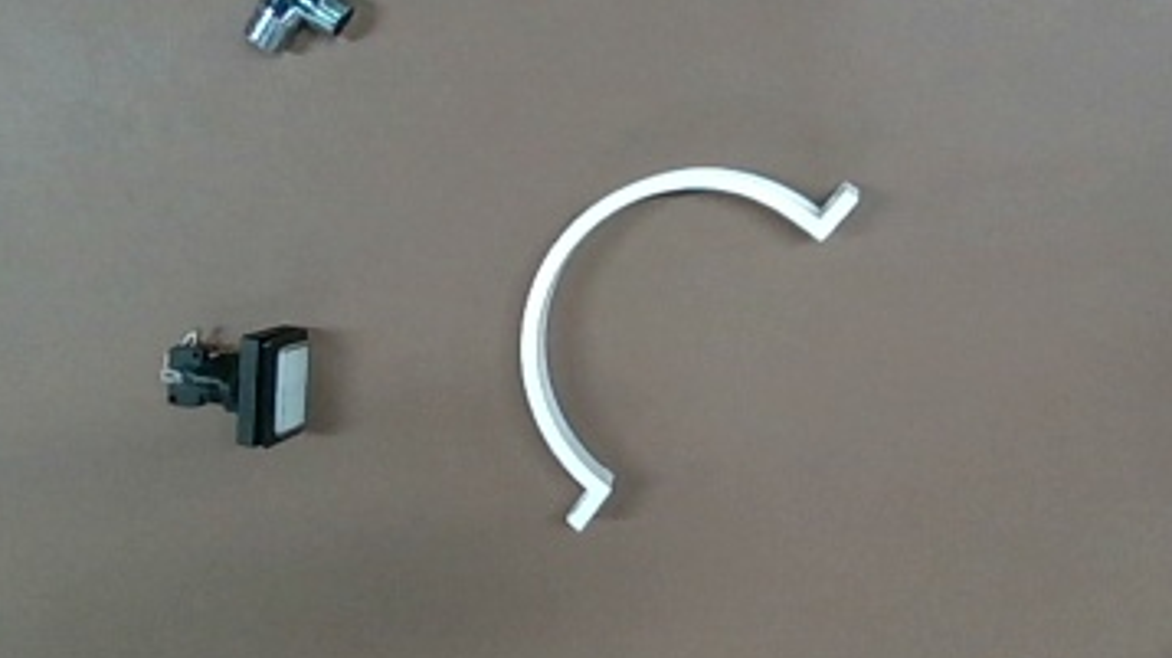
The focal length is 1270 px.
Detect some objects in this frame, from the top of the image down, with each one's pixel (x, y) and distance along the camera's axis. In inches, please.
- white curved plastic part: [816, 220], 21.8 in
- black connector part: [263, 384], 22.0 in

